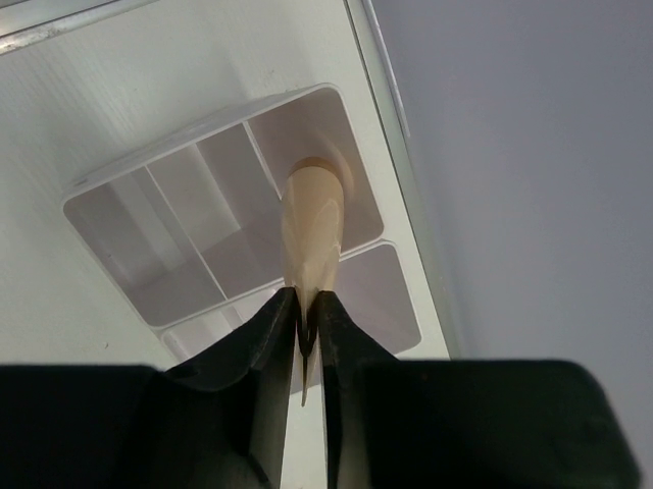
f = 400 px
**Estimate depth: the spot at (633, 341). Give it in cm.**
32.9

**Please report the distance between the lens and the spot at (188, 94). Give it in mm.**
290

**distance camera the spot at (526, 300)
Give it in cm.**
40.7

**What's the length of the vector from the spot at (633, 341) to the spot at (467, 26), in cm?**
28.9

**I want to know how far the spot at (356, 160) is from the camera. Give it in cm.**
22.3

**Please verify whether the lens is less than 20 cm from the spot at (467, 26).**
No.

